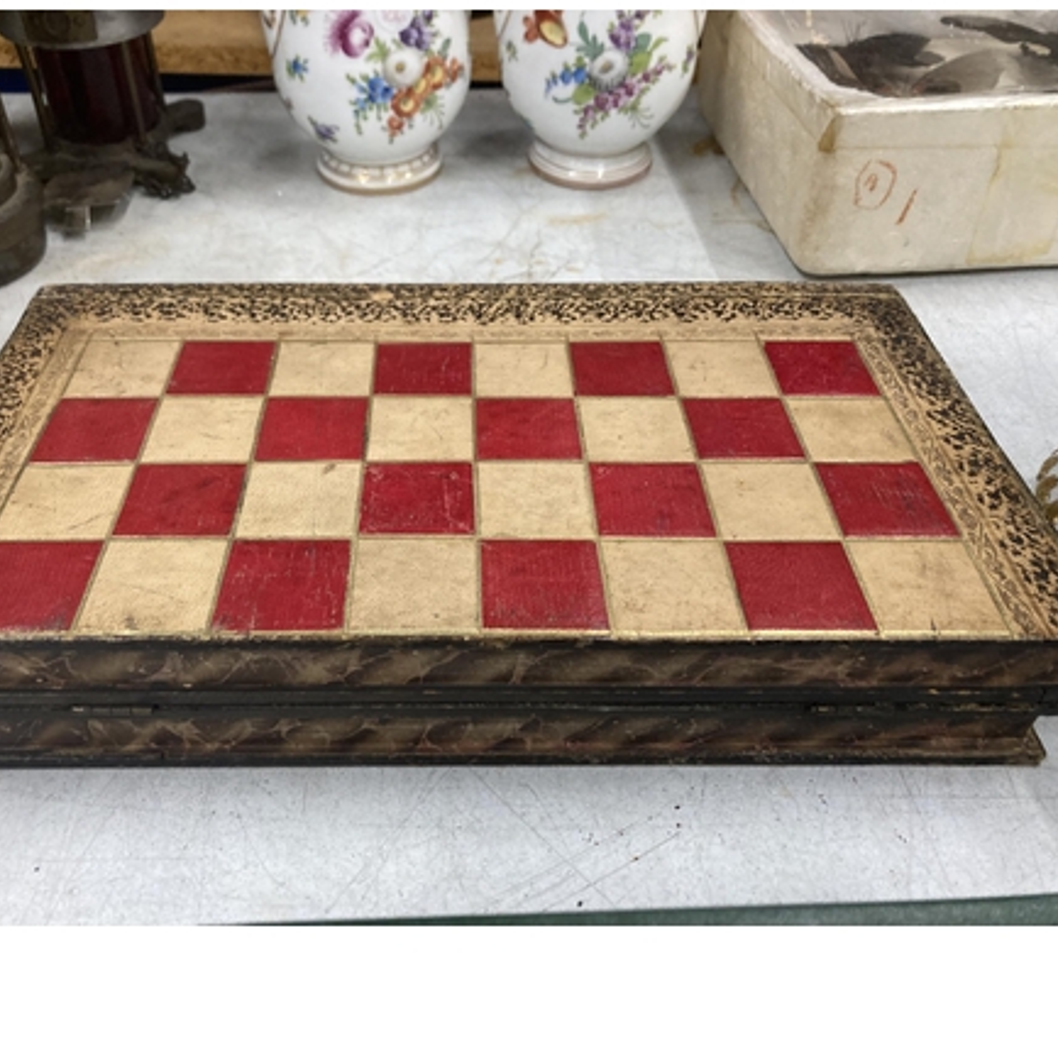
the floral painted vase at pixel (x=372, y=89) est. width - 11.6 cm
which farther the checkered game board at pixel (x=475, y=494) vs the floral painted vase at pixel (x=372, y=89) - the floral painted vase
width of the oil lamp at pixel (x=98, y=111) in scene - 9.0 cm
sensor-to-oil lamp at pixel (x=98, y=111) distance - 93.6 cm
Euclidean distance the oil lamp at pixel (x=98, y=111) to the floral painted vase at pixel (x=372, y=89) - 16.9 cm
